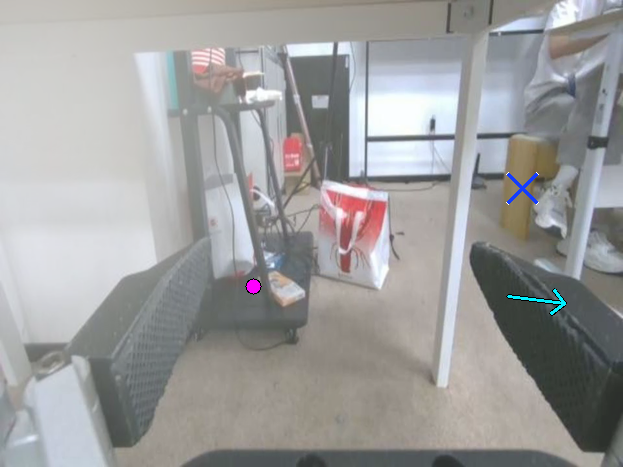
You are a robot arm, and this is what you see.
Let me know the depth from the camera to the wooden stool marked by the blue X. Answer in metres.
1.692m

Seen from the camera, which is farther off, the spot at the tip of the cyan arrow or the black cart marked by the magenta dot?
the black cart marked by the magenta dot

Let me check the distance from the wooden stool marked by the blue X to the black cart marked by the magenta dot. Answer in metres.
1.490m

